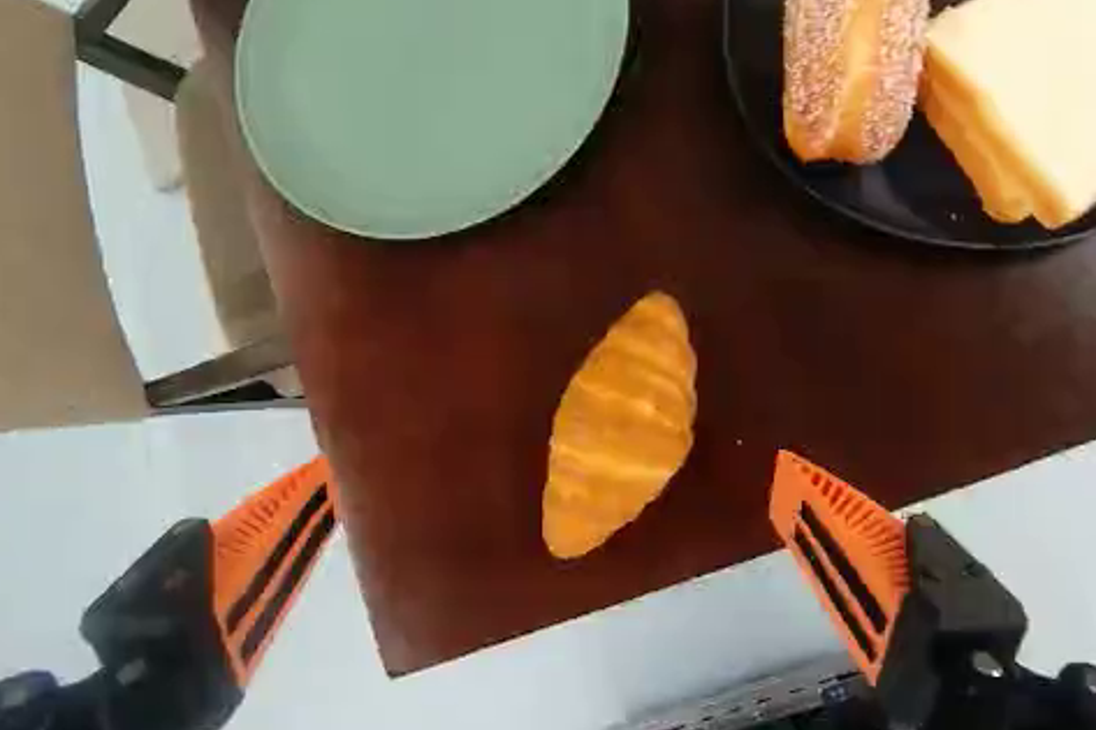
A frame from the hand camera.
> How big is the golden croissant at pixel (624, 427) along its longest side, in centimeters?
I'd guess 14 centimeters.
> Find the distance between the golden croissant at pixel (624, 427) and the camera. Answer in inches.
Close to 10 inches.
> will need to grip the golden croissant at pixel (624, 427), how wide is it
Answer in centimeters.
7 centimeters
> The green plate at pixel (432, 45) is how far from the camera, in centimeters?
Approximately 35 centimeters.
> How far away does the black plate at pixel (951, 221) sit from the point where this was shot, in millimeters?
Its depth is about 283 millimeters.
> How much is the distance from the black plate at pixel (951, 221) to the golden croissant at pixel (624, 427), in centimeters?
Best guess: 20 centimeters.
